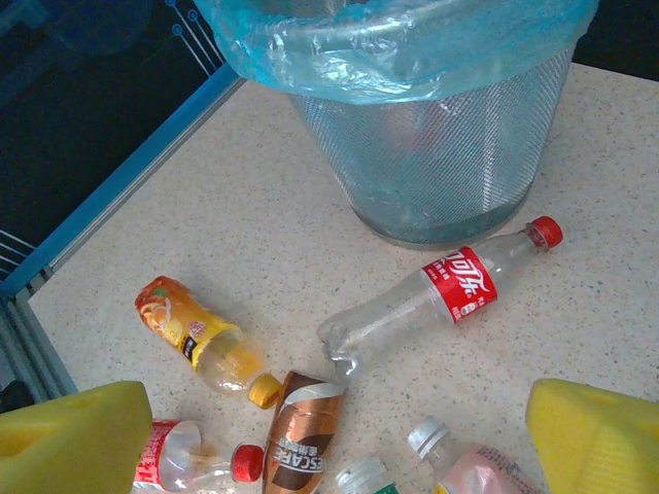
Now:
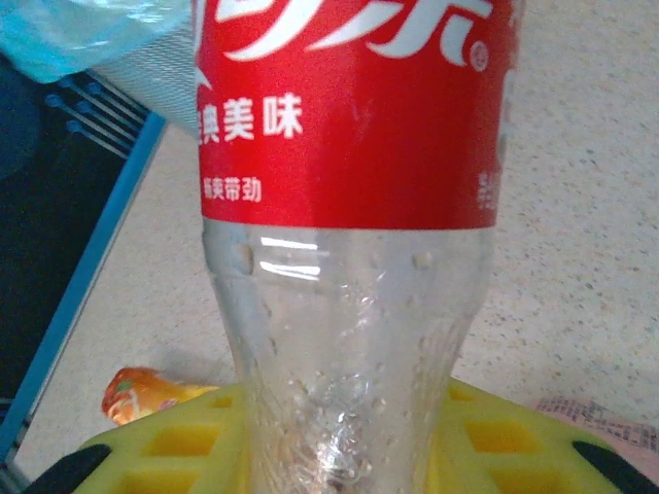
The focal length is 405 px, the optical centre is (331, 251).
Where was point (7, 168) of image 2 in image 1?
[109, 47]
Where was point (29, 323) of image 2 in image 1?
[73, 189]
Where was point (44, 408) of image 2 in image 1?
[68, 269]
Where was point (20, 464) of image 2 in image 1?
[32, 307]
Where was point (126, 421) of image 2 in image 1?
[154, 321]
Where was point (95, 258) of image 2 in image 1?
[149, 155]
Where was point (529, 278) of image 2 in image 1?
[510, 355]
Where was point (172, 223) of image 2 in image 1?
[235, 163]
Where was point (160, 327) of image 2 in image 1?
[195, 250]
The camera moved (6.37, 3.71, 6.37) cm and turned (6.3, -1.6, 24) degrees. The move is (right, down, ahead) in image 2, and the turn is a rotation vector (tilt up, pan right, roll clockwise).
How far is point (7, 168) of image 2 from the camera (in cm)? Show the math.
In image 1: (109, 47)
Lens distortion: small
Corrected for the turn = (109, 47) rotated by (-6.3, 1.6, -24) degrees = (79, 200)
Shift in x = 79 - 7 = 72 px
Pixels from centre = 79 - 331 = -252 px
Depth = (focal length * move right - pixels from centre * move ahead) / shift = (405 * 6.37 - (-252) * 6.37) / 72 = (2579.85 - (-1605.24)) / 72 = 4185.09 / 72 = 58.1 cm
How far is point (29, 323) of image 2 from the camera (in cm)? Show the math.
In image 1: (73, 189)
Lens distortion: small
Corrected for the turn = (73, 189) rotated by (-6.3, 1.6, -24) degrees = (94, 339)
Shift in x = 94 - 29 = 65 px
Pixels from centre = 94 - 331 = -237 px
Depth = (focal length * move right - pixels from centre * move ahead) / shift = (405 * 6.37 - (-237) * 6.37) / 65 = (2579.85 - (-1509.69)) / 65 = 4089.54 / 65 = 62.9 cm
